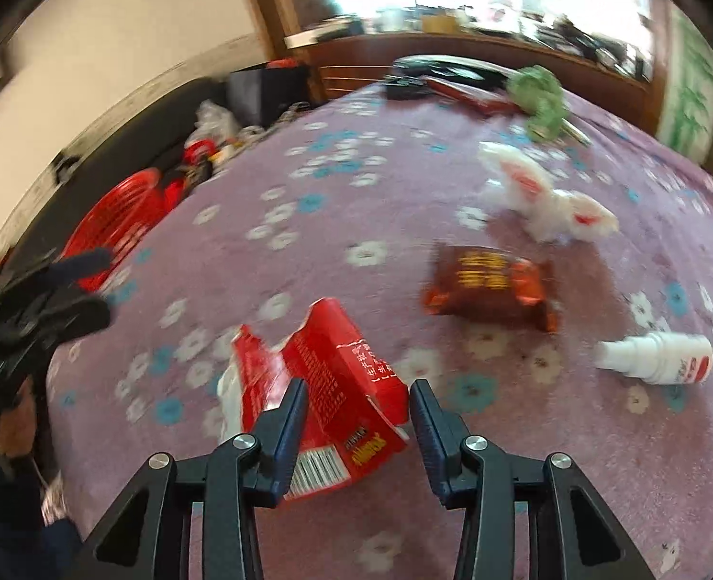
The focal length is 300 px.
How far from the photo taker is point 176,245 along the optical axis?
24.7 centimetres

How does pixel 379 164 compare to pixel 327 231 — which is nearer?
pixel 327 231

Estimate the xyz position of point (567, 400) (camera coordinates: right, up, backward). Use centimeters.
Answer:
(10.4, -5.2, -10.9)

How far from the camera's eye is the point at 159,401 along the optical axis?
15.2cm

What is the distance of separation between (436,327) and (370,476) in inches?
3.20

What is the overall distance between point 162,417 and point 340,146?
300 mm

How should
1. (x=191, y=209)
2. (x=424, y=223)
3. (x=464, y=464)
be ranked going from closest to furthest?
(x=464, y=464) < (x=424, y=223) < (x=191, y=209)

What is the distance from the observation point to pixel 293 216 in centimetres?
23.1

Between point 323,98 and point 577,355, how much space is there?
1.28m

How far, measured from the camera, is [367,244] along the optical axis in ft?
0.64

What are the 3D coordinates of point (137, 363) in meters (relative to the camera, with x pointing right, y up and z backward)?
(-0.169, -0.053, -0.174)

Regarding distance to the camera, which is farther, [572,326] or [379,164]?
[379,164]

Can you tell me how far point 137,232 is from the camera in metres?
0.29

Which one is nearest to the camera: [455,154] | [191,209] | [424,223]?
[424,223]

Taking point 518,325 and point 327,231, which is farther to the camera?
point 327,231

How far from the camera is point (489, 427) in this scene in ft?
0.37

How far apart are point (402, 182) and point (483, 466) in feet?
0.71

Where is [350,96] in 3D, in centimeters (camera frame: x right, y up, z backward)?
(-0.9, 31.2, -39.9)

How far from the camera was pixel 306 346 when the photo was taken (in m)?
0.13

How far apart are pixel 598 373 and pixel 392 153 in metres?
0.25

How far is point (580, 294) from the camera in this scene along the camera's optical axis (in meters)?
0.14

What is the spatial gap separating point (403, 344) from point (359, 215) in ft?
0.36

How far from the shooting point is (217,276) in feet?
0.68
